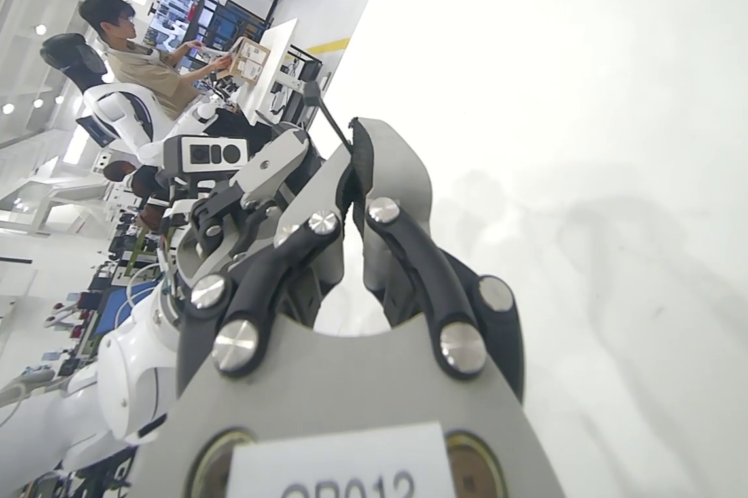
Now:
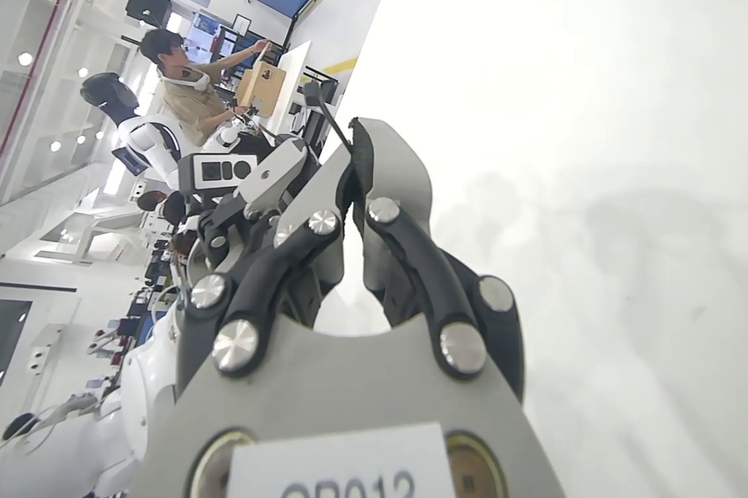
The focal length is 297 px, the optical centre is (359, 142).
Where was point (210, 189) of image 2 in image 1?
[198, 173]
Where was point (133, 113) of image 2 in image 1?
[101, 80]
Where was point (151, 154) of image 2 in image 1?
[120, 125]
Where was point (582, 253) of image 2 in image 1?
[560, 253]
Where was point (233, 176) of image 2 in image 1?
[222, 160]
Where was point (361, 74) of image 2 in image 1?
[351, 60]
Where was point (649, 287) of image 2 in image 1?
[618, 286]
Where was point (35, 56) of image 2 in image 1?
out of view
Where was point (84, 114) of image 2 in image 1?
[42, 75]
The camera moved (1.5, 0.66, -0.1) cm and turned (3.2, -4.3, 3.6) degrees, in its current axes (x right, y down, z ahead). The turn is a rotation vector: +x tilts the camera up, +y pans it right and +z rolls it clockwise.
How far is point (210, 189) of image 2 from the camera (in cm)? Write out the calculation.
Same point in image 1: (198, 173)
Lens distortion: small
Corrected for the turn = (198, 173) rotated by (-3.2, 4.3, -3.6) degrees = (227, 198)
Parallax in x = 227 - 210 = 17 px
Pixels from centre = 227 - 359 = -132 px
Depth = (focal length · move right - pixels from centre · move ahead) / parallax = (297 · 1.5 - (-132) · (-0.1)) / 17 = (445.5 - 13.2) / 17 = 432.3 / 17 = 25.4 cm
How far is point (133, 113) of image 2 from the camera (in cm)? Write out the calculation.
Same point in image 1: (101, 80)
Lens distortion: small
Corrected for the turn = (101, 80) rotated by (-3.2, 4.3, -3.6) degrees = (137, 115)
Parallax in x = 137 - 133 = 4 px, too small to triangulate
Estimated depth ≈ 151.1 cm
